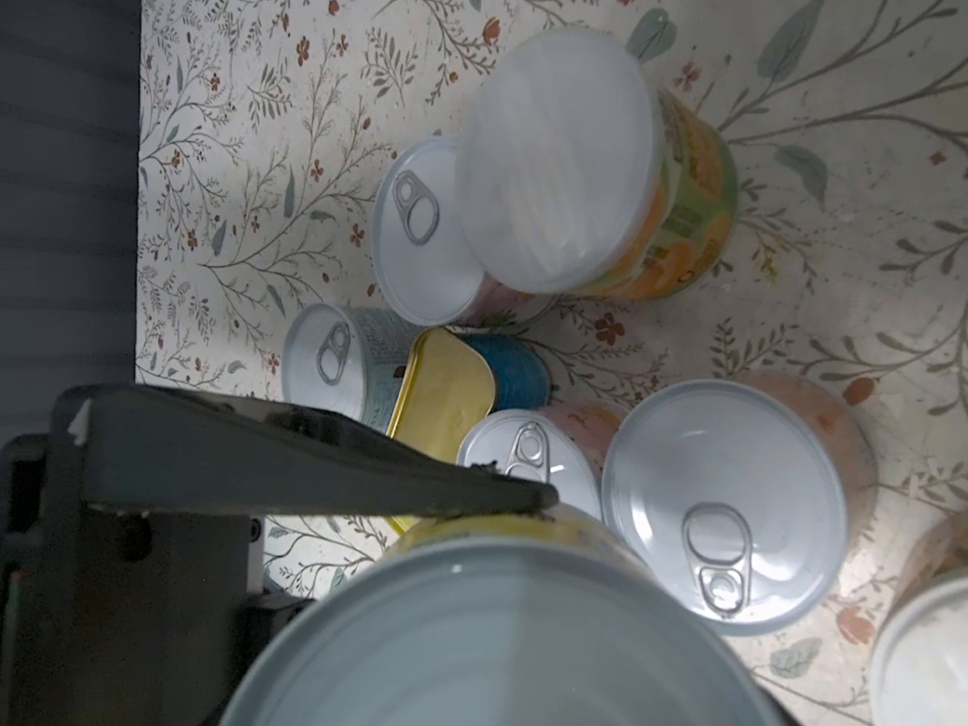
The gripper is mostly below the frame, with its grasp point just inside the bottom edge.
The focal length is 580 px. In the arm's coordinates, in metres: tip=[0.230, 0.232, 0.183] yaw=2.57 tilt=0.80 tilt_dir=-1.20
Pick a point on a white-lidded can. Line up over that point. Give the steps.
White-lidded can: at (344, 344)
Where the gripper would land: (495, 719)
Gap right in the image ≈ -0.188 m
Gap up in the image ≈ 0.066 m
Image right, in the arm's axes = (cos(yaw), sin(yaw)) = (cos(2.57), sin(2.57)) = (-0.841, 0.541)
Image up, in the arm's axes = (-sin(yaw), cos(yaw)) = (-0.541, -0.841)
Move = gap right × image right + gap up × image up = -0.188 × (-0.841, 0.541) + 0.066 × (-0.541, -0.841) = (0.122, -0.157) m
Goal = tip + move = (0.230, 0.232) + (0.122, -0.157) = (0.352, 0.075) m
Length of the move = √(0.122² + (-0.157)²) = 0.199 m
Lined up already (within 0.02 m)? 0.199 ≥ 0.02, so no
